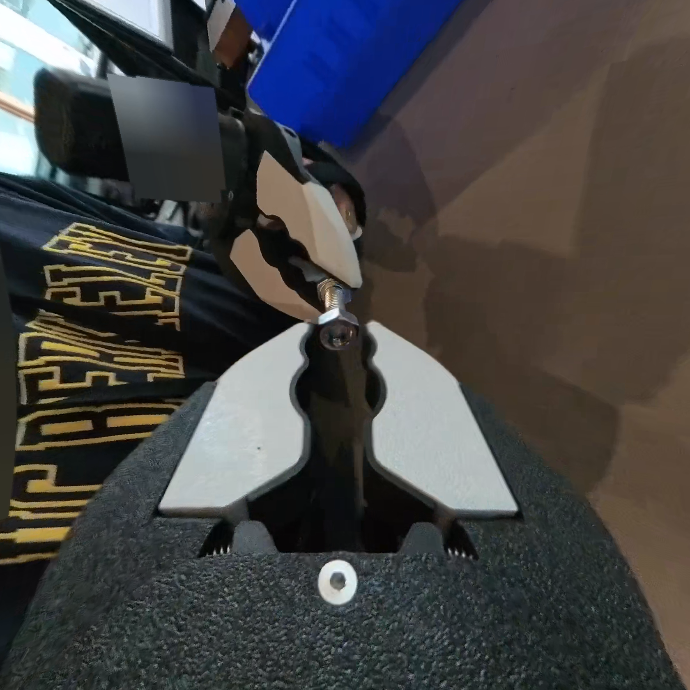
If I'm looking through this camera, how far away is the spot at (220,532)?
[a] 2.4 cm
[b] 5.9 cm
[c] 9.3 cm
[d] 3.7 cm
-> [b]
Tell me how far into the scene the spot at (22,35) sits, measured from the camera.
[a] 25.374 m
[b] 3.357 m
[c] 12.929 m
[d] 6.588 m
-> [b]
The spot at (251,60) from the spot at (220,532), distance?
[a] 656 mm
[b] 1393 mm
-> [a]
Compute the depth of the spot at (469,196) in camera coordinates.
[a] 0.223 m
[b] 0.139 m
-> [a]
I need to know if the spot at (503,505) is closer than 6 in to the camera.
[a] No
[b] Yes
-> [b]
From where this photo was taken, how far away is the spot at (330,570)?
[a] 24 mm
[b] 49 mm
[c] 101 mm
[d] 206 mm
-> [b]
